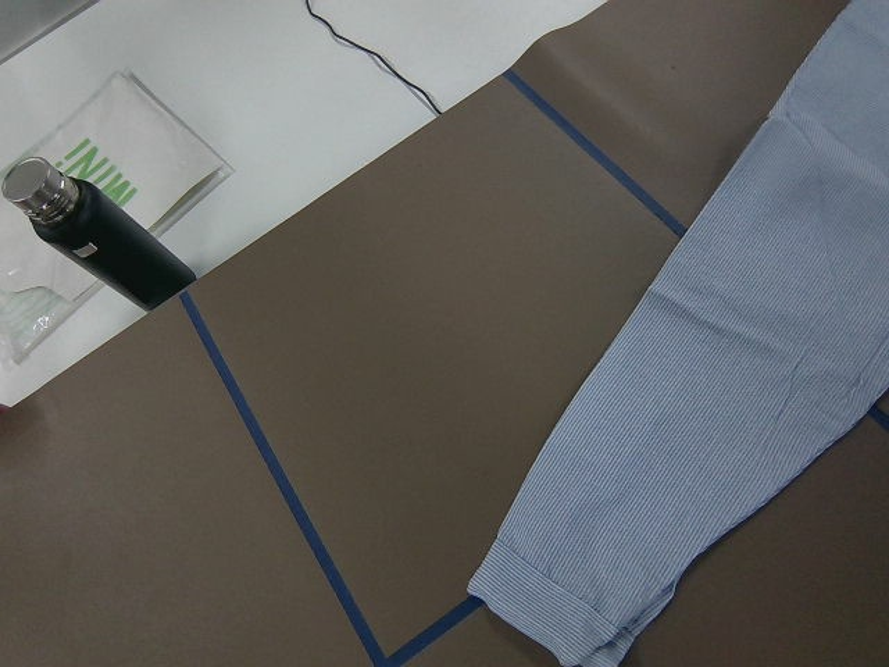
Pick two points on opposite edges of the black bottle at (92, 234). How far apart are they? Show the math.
Real span ≈ 6.6 cm
Edge pixels: (72, 259), (118, 206)
Span in pixels = √((118 − 72)² + (259 − 206)²) = 70 px
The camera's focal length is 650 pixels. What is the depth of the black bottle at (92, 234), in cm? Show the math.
Depth = focal length × real span ÷ span in pixels = 650 × 6.6 ÷ 70 = 61.3 cm
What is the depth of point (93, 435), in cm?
59.7
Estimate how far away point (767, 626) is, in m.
0.435
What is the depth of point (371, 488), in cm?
52.6
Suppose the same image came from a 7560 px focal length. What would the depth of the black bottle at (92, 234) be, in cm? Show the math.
Depth = focal length × real span ÷ span in pixels = 7560 × 6.6 ÷ 70 = 712.8 cm
